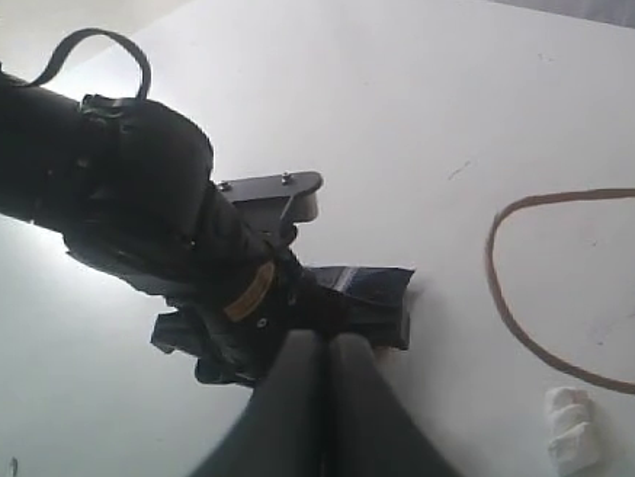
Figure out whether the spot at (x=356, y=156) or the spot at (x=176, y=442) is nearer the camera. Use a full sentence.
Of the spot at (x=176, y=442) and the spot at (x=356, y=156), nearest the camera position is the spot at (x=176, y=442).
What's the 3D distance the spot at (x=361, y=195) to the spot at (x=176, y=442)? Use a full sentence.
The Euclidean distance from the spot at (x=361, y=195) to the spot at (x=176, y=442) measures 0.259 meters.
Depth-wise, how much farther is the spot at (x=361, y=195) than the spot at (x=571, y=314)? Use a full sentence.
With the spot at (x=571, y=314) set to zero depth, the spot at (x=361, y=195) sits at 0.165 meters.
